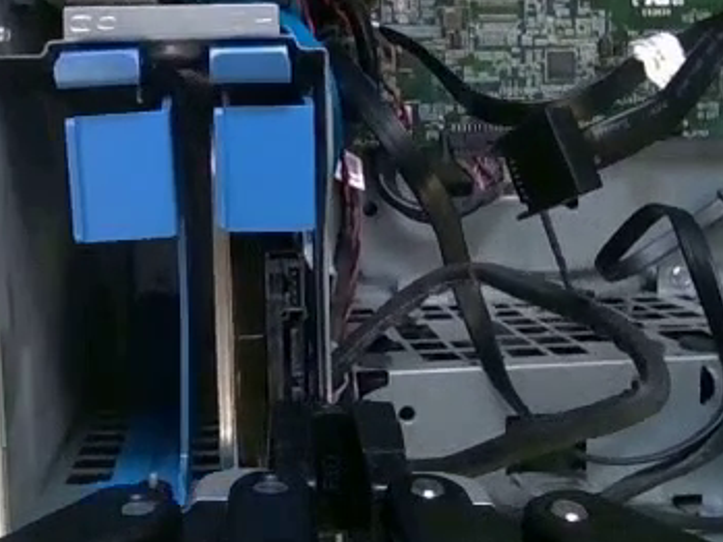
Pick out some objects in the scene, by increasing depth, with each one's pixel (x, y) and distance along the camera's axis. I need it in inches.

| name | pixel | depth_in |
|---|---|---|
| black cable | [357, 92] | 8.3 |
| black cable | [388, 185] | 12.1 |

